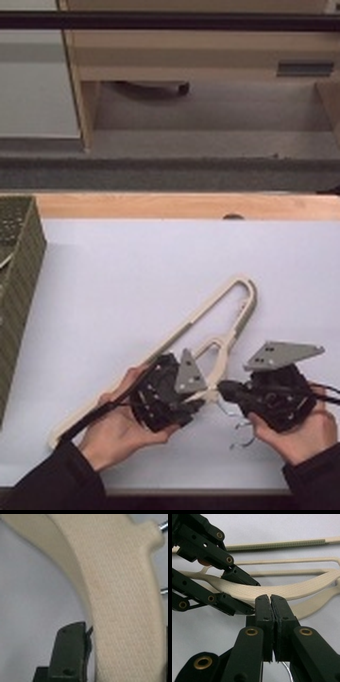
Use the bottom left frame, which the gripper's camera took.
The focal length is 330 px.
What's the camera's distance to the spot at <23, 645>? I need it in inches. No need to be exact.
The depth is 5 in.
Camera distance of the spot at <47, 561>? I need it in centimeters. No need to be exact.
It's about 15 cm away.
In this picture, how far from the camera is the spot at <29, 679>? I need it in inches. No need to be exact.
About 5 in.
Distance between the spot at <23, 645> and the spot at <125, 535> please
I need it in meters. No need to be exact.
That's roughly 0.07 m.
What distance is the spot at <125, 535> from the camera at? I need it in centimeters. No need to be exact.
I'd estimate 8 cm.
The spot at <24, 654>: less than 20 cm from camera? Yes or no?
Yes.
